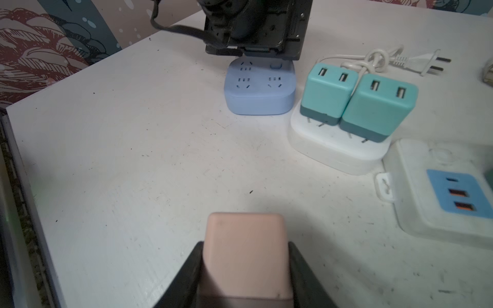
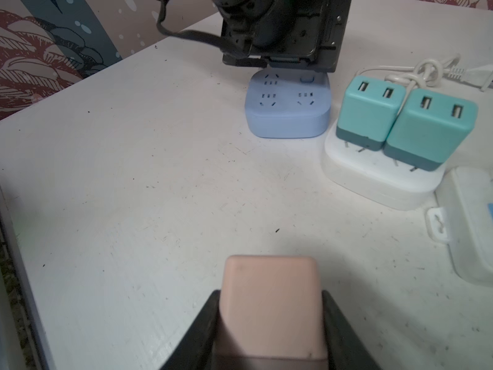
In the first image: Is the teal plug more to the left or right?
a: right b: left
a
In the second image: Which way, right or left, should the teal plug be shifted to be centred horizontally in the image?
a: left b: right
a
